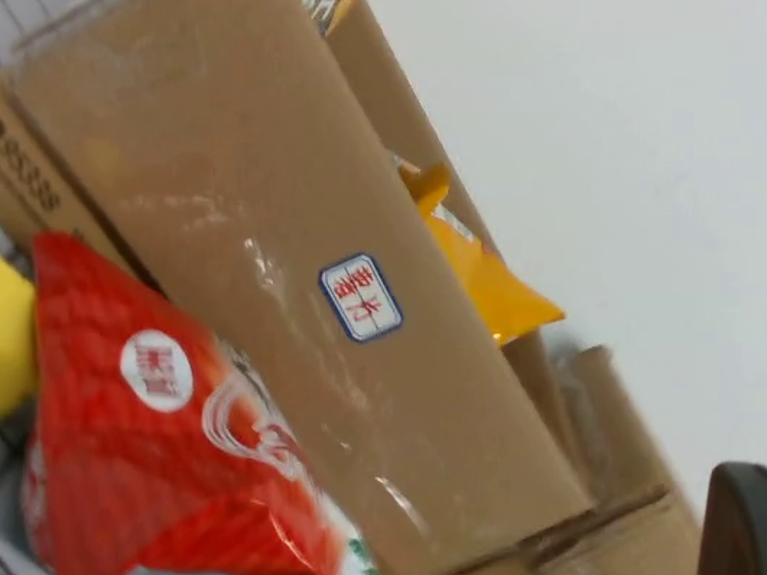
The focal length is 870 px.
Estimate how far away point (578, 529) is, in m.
0.48
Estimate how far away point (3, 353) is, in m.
0.26
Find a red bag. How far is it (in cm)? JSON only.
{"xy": [175, 509], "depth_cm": 22.3}
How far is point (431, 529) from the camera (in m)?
0.43
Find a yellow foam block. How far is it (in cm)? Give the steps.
Position in the image: (5, 295)
Endpoints: (7, 263), (7, 412)
Size in the image = 412 - 263 = 149 px
True size ≈ 4.7 cm
Distance from the camera = focal length × true size / size in the image = 870 × 4.7 / 149 = 27.4 cm
